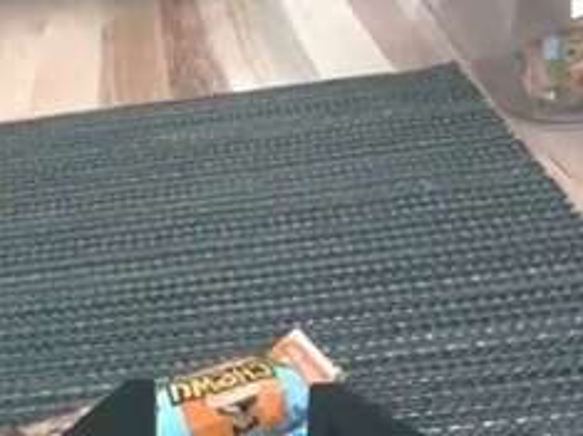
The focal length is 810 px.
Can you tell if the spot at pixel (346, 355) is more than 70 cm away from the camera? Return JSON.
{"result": false}
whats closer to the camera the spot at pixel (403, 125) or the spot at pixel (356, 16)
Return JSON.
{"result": "spot at pixel (403, 125)"}
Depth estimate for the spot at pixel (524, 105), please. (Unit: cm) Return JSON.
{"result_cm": 43.5}
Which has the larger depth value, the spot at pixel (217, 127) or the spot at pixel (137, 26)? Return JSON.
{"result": "spot at pixel (137, 26)"}
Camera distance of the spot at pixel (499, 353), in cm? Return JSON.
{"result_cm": 29.0}
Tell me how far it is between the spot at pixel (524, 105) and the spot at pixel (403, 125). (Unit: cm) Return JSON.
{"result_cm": 6.0}
